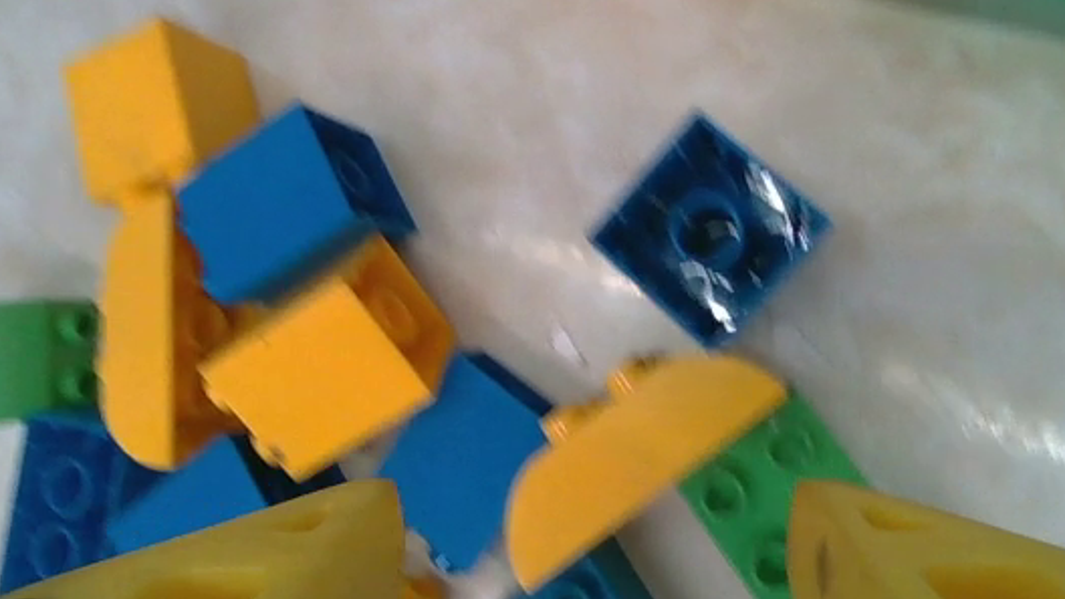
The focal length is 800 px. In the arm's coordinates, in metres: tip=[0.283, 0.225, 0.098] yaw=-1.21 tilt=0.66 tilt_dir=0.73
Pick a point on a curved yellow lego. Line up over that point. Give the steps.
Curved yellow lego: at (668, 414)
Where the gripper would land: (678, 455)
Gap right in the picture ≈ -0.002 m
Gap up in the picture ≈ 0.007 m
Picture right, in the arm's axes = (cos(yaw), sin(yaw)) = (cos(-1.21), sin(-1.21)) = (0.353, -0.936)
Picture up, in the arm's axes = (-sin(yaw), cos(yaw)) = (0.936, 0.353)
Move = gap right × picture right + gap up × picture up = -0.002 × (0.353, -0.936) + 0.007 × (0.936, 0.353) = (0.006, 0.004) m
Target = tip + move = (0.283, 0.225) + (0.006, 0.004) = (0.289, 0.229) m
Length of the move = √(0.006² + 0.004²) = 0.007 m
Lined up before the move (within 0.02 m)? 0.007 < 0.02, so yes
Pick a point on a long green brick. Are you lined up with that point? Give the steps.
Long green brick: at (741, 493)
Where the gripper would land: (678, 455)
Gap right in the picture ≈ 0.011 m
Gap up in the picture ≈ -0.008 m
Picture right, in the arm's axes = (cos(yaw), sin(yaw)) = (cos(-1.21), sin(-1.21)) = (0.353, -0.936)
Picture up, in the arm's axes = (-sin(yaw), cos(yaw)) = (0.936, 0.353)
Move = gap right × picture right + gap up × picture up = 0.011 × (0.353, -0.936) + (-0.008) × (0.936, 0.353) = (-0.004, -0.013) m
Target = tip + move = (0.283, 0.225) + (-0.004, -0.013) = (0.279, 0.212) m
Length of the move = √((-0.004)² + (-0.013)²) = 0.014 m
Lined up (within 0.02 m)? 0.014 < 0.02, so yes
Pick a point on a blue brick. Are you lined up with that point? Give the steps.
Blue brick: at (708, 232)
Where the gripper would land: (678, 455)
Gap right in the picture ≈ 0.008 m
Gap up in the picture ≈ 0.041 m
Picture right, in the arm's axes = (cos(yaw), sin(yaw)) = (cos(-1.21), sin(-1.21)) = (0.353, -0.936)
Picture up, in the arm's axes = (-sin(yaw), cos(yaw)) = (0.936, 0.353)
Move = gap right × picture right + gap up × picture up = 0.008 × (0.353, -0.936) + 0.041 × (0.936, 0.353) = (0.041, 0.007) m
Target = tip + move = (0.283, 0.225) + (0.041, 0.007) = (0.324, 0.232) m
Length of the move = √(0.041² + 0.007²) = 0.042 m
Lined up (within 0.02 m)? 0.042 ≥ 0.02, so no
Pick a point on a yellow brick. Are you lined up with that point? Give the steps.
Yellow brick: at (162, 99)
Where the gripper would land: (678, 455)
Gap right in the picture ≈ -0.123 m
Gap up in the picture ≈ 0.079 m
Picture right, in the arm's axes = (cos(yaw), sin(yaw)) = (cos(-1.21), sin(-1.21)) = (0.353, -0.936)
Picture up, in the arm's axes = (-sin(yaw), cos(yaw)) = (0.936, 0.353)
Move = gap right × picture right + gap up × picture up = -0.123 × (0.353, -0.936) + 0.079 × (0.936, 0.353) = (0.031, 0.143) m
Target = tip + move = (0.283, 0.225) + (0.031, 0.143) = (0.314, 0.368) m
Length of the move = √(0.031² + 0.143²) = 0.146 m
Lined up (within 0.02 m)? 0.146 ≥ 0.02, so no
